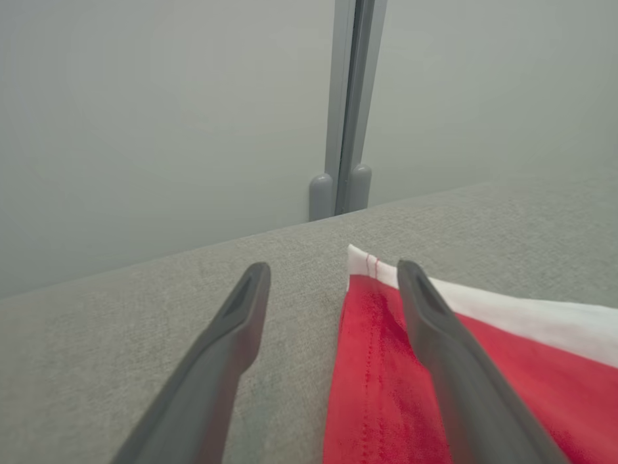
Of point (477,201) and the upright metal post located at (353,97), the more remote from the camera is the upright metal post located at (353,97).
In the comparison between point (613,263) and point (551,152), the closer to the camera is point (613,263).
Straight-line distance, the upright metal post located at (353,97) to point (613,263): 38 centimeters.
The Euclidean distance from point (477,201) to point (289,438) measures 21 centimeters.
